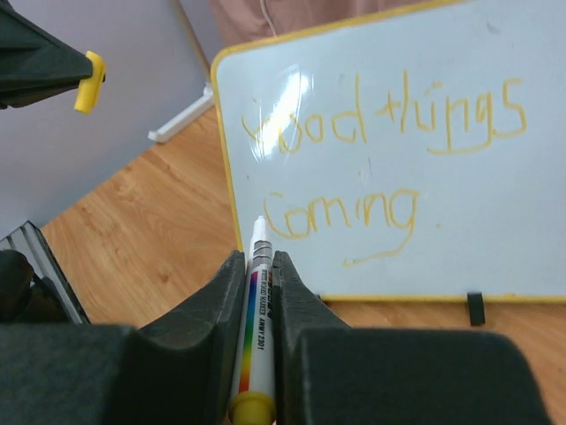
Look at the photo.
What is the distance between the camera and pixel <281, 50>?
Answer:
Roughly 37.5 cm
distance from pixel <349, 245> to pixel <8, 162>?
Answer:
Roughly 65.5 cm
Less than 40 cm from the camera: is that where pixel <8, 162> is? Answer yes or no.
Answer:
No
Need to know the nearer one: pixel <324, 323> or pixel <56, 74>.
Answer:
Pixel <324, 323>
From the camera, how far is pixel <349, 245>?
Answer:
Roughly 39.6 cm
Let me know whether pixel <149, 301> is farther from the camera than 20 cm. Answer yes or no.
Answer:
Yes
